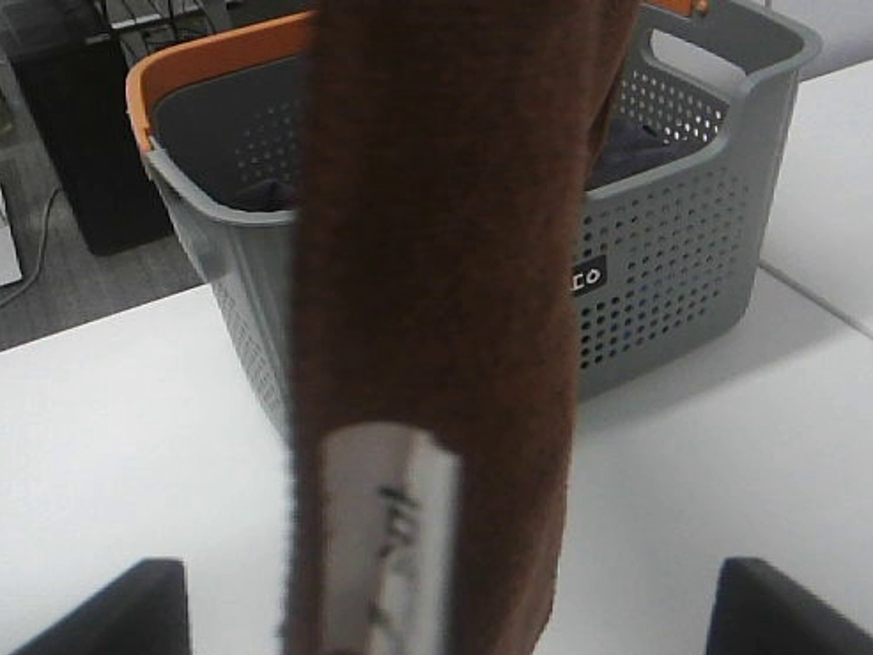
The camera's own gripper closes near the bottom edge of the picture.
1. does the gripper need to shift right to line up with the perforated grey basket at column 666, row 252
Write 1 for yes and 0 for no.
1
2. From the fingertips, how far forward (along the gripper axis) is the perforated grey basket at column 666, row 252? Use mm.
Projected onto the approach axis, the distance from the fingertips to the perforated grey basket at column 666, row 252 comes to 353 mm.
